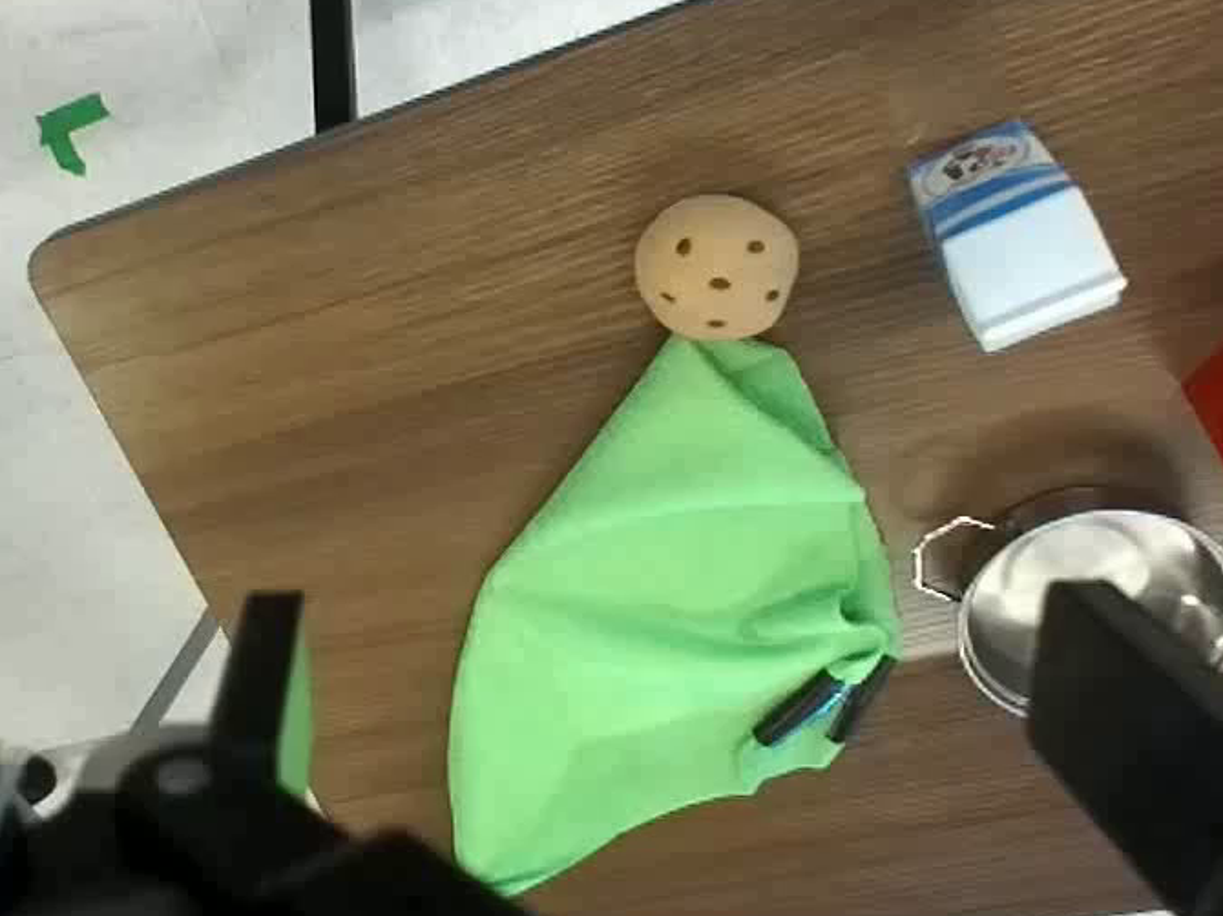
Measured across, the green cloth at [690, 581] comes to 0.190 m.
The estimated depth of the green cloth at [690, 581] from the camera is 0.556 m.
